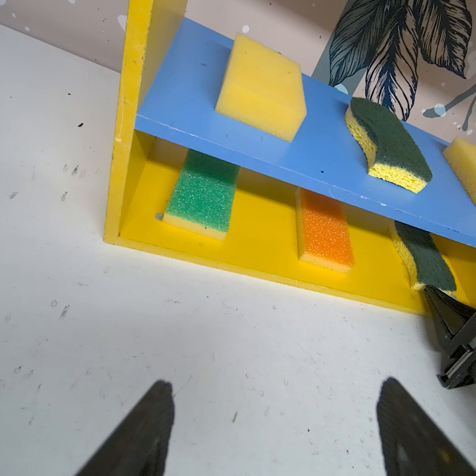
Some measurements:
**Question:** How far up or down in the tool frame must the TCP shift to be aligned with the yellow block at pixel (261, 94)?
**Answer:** 5.3 cm up

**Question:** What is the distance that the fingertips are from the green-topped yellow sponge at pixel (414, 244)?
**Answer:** Approximately 42.9 cm

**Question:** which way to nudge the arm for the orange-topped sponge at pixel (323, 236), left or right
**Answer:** Right

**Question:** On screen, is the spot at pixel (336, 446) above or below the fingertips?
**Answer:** Below

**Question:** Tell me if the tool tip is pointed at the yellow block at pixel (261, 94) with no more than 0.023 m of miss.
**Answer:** No

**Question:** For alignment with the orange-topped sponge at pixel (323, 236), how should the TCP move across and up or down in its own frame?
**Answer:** 6.7 cm right, 11.7 cm down

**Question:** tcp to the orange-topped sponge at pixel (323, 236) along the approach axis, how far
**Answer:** Approximately 28.0 cm

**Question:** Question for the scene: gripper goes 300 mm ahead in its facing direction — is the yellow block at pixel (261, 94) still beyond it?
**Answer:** No

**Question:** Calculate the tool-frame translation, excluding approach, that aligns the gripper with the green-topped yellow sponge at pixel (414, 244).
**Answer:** 21.3 cm right, 16.4 cm down

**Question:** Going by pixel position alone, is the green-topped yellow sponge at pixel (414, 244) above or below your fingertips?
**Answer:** Above

